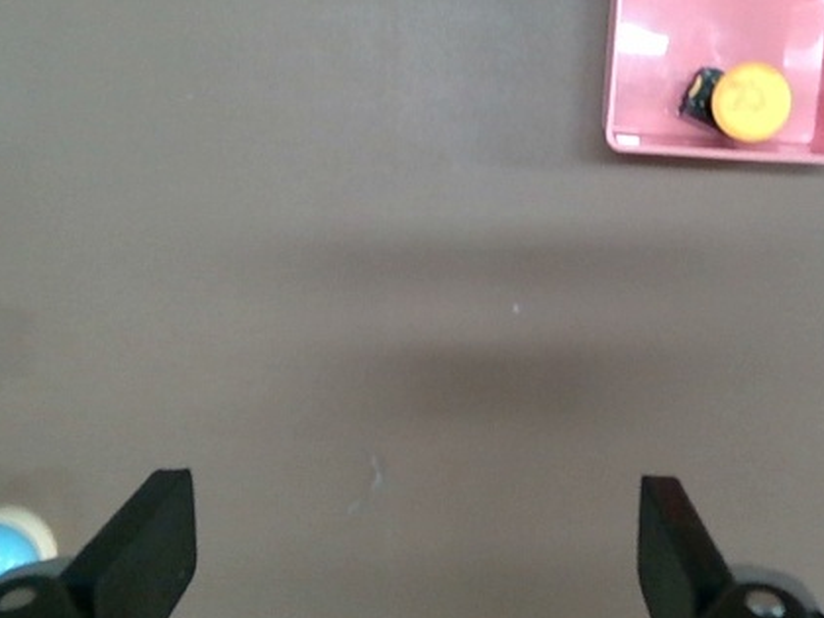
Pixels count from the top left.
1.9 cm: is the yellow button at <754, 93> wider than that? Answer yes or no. Yes.
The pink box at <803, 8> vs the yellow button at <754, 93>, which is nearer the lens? yellow button
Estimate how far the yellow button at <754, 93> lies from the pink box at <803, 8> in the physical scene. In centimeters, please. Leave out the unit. 11.1
